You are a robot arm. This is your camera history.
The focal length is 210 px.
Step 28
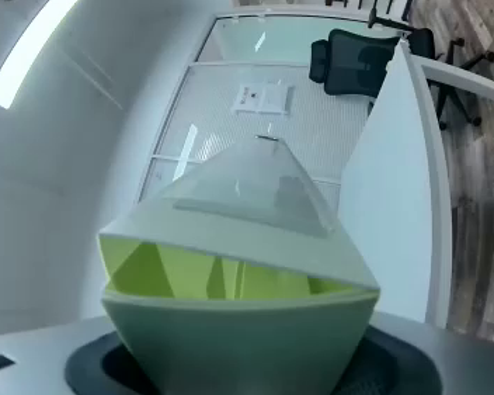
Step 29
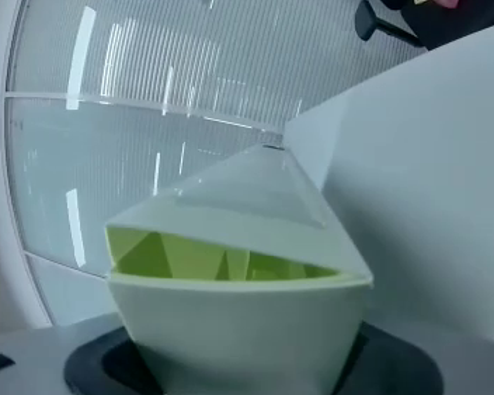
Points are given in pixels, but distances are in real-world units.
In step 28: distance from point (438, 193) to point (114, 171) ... 2.30 m.
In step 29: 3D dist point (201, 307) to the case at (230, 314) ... 0.01 m.
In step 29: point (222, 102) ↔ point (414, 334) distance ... 0.93 m.
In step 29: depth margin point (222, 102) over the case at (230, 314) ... 0.79 m.
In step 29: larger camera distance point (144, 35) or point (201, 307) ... Point (144, 35).
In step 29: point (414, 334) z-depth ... 0.15 m.
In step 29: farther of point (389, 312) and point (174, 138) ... Point (174, 138).
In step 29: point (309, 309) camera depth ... 0.07 m.
